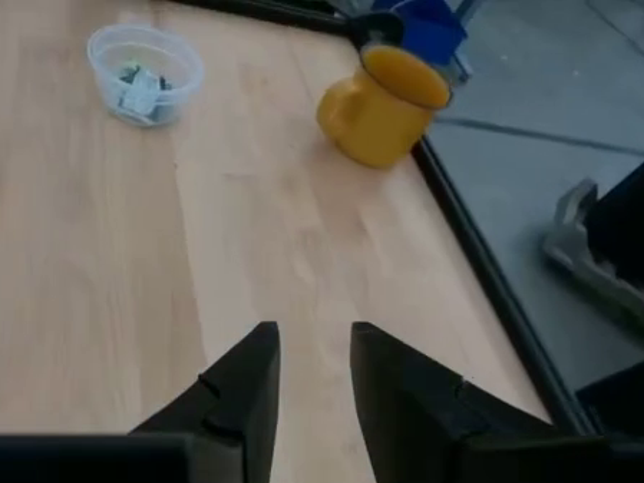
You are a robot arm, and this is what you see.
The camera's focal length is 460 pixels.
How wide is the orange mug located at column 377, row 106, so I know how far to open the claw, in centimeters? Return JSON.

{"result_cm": 13.5}

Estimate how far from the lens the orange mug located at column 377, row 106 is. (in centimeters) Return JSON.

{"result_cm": 47.1}

